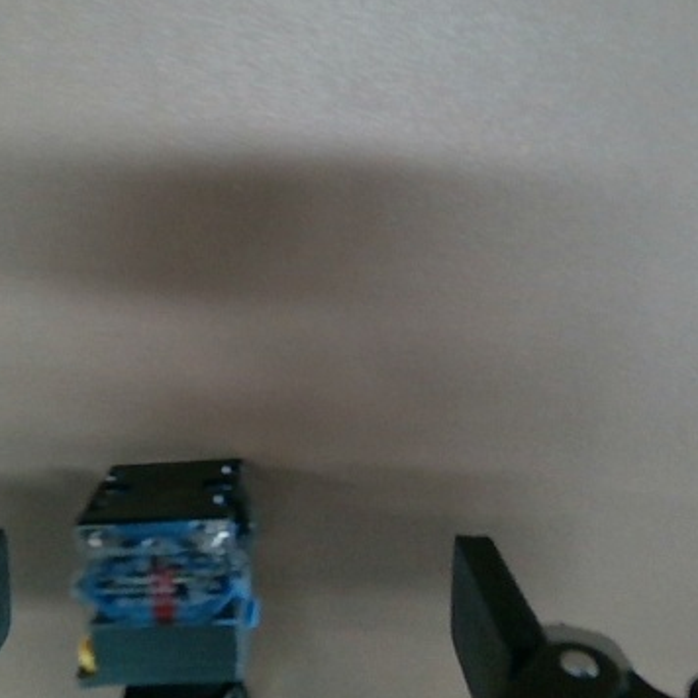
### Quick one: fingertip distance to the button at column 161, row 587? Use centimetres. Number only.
1.7

